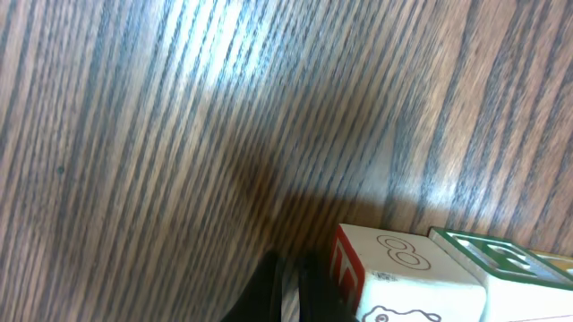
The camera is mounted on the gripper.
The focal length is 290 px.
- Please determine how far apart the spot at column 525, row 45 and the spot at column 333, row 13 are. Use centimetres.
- 5.8 centimetres
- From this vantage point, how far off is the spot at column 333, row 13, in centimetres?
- 8.1 centimetres
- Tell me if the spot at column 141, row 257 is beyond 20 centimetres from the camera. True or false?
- false
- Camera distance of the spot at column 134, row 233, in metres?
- 0.092 metres
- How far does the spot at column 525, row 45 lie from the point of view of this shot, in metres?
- 0.085 metres
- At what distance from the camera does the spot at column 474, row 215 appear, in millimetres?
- 96 millimetres
